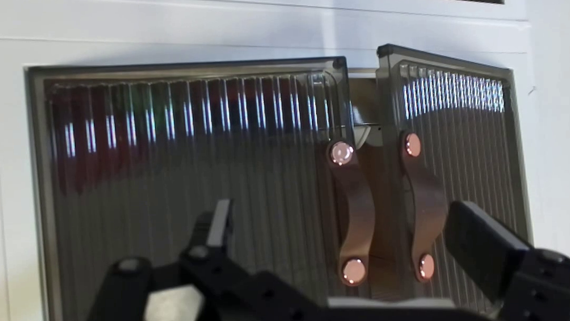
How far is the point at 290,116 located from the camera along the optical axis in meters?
0.27

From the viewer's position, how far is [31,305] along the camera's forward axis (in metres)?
0.21

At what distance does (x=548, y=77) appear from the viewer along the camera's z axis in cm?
67.5

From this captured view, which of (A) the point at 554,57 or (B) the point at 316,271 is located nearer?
(B) the point at 316,271

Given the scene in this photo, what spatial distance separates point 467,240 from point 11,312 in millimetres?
232

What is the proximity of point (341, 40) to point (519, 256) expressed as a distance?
0.21m

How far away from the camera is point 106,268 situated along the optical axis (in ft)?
0.75

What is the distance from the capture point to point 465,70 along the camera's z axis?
33.4cm

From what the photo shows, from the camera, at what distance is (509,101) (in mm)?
368

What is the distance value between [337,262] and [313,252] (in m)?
0.02

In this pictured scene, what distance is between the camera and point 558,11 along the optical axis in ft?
2.25

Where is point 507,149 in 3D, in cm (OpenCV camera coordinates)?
(20.3, -0.9, 36.5)

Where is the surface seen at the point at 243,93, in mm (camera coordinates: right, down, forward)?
(-28, -45, 261)

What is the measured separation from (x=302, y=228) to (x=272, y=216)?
0.02 meters

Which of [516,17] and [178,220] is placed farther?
[516,17]

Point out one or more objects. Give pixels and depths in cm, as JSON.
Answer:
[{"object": "brown strap handle", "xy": [360, 210], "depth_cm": 25.8}]

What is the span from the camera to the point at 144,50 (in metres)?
0.24

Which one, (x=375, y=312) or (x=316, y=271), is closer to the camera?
(x=375, y=312)
